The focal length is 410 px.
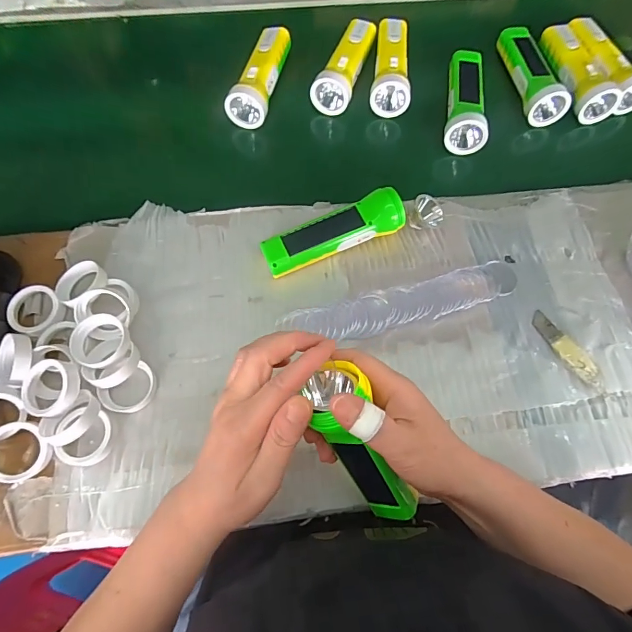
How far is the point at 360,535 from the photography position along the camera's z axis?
332 millimetres

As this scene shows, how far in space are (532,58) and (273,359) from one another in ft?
1.801

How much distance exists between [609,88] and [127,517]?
68.9 cm

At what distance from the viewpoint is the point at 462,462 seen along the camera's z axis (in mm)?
283

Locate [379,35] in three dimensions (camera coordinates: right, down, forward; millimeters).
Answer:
(85, -373, 542)

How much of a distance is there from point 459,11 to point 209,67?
43.1cm

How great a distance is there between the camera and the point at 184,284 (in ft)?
1.479

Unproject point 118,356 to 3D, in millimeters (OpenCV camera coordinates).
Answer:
(-193, 40, 399)

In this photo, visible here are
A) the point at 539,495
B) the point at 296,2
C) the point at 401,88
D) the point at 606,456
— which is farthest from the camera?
the point at 296,2

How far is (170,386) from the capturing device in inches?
16.39

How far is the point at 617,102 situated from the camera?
0.493 m

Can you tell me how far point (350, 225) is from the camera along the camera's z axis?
0.445 meters

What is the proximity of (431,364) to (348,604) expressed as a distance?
0.248 m

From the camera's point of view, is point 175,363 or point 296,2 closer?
point 175,363

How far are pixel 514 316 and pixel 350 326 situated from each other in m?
0.186

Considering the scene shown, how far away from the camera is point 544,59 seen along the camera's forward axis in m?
0.529

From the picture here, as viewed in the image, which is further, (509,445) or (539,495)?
(509,445)

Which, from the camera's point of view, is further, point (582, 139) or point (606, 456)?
point (582, 139)

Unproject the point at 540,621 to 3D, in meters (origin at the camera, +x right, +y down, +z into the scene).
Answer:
(0.117, 0.160, 0.213)

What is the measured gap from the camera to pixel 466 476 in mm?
282

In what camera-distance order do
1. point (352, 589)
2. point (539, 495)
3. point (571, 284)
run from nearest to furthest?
point (352, 589) < point (539, 495) < point (571, 284)

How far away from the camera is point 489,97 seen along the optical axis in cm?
56.0

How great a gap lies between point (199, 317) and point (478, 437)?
0.313 meters
